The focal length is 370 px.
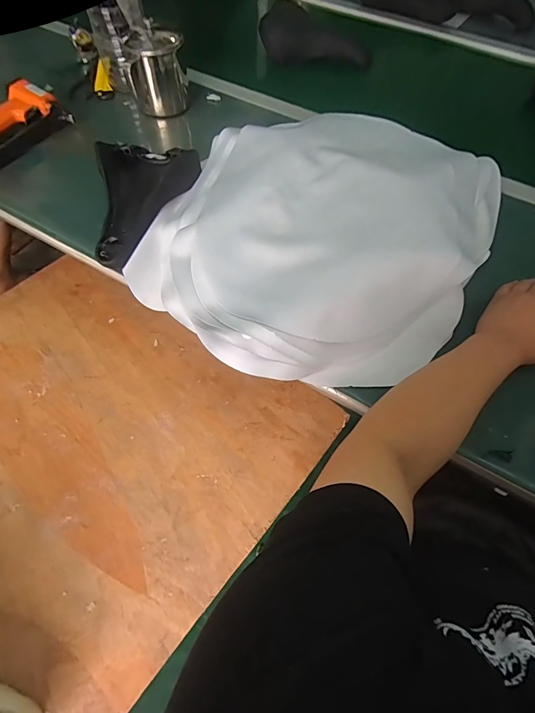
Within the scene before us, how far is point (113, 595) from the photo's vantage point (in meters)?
0.602

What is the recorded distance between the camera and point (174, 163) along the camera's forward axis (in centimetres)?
57.0

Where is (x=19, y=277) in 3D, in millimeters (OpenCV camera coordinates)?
(-828, -264, 1224)

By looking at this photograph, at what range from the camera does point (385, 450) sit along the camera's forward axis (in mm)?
330

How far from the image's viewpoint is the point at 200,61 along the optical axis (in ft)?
5.297

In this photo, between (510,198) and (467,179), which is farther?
(510,198)

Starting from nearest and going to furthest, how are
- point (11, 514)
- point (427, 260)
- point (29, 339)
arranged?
point (427, 260) < point (11, 514) < point (29, 339)

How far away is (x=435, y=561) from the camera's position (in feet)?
1.524

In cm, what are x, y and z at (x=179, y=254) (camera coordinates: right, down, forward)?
(-11.1, -12.9, 46.3)

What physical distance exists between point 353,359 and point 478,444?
0.178 m

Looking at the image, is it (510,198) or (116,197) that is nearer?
(116,197)

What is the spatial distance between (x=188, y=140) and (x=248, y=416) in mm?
618

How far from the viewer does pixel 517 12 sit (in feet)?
3.190

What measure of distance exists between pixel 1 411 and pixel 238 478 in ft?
1.642

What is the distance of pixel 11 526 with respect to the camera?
2.103 feet

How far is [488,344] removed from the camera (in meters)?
0.452

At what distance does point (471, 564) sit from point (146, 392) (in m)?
0.623

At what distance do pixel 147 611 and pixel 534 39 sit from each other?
1.586 metres

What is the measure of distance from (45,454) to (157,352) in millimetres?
289

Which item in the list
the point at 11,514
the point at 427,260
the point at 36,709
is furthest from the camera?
the point at 11,514

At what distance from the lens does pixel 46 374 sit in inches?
30.74

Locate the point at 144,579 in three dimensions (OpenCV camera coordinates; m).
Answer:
(-0.203, 0.370, 0.609)
